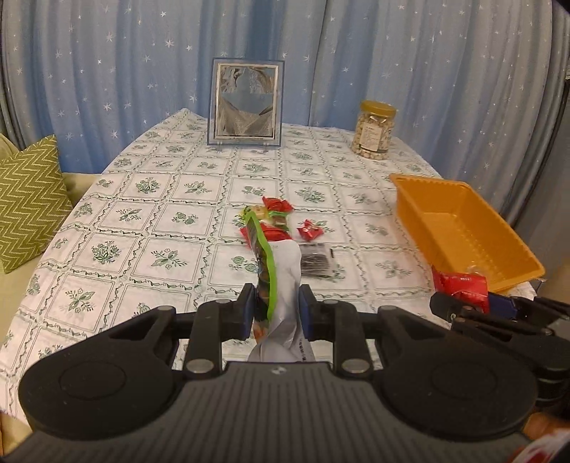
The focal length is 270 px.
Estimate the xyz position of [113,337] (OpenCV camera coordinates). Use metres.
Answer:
(-0.054, 0.037, 0.069)

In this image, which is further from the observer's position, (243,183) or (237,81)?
(237,81)

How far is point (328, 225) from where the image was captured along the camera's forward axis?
1.338ft

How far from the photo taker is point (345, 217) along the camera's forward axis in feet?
1.402

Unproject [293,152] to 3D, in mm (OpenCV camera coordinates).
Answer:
(36, -171, 614)

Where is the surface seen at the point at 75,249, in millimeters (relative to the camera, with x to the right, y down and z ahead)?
(-296, 35, 307)

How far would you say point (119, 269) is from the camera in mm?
294

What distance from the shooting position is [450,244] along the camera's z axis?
39.4 cm

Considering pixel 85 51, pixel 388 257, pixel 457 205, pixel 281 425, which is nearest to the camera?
pixel 281 425

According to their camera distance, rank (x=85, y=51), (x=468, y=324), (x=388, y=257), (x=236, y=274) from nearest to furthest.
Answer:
(x=468, y=324) → (x=236, y=274) → (x=388, y=257) → (x=85, y=51)

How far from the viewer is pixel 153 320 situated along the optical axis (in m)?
0.085

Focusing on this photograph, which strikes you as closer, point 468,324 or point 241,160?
point 468,324

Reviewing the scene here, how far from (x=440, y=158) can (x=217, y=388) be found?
46.47 inches

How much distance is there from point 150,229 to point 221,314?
1.034 ft

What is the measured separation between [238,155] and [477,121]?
3.327 ft

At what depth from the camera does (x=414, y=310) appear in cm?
28.4

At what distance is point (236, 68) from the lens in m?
0.544

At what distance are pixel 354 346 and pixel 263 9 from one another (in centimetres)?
92.4

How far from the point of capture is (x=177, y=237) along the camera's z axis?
35.4cm

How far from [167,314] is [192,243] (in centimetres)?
27.0

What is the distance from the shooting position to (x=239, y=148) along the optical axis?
608 mm

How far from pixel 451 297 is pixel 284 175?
0.395m

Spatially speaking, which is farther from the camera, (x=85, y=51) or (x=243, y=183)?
(x=85, y=51)
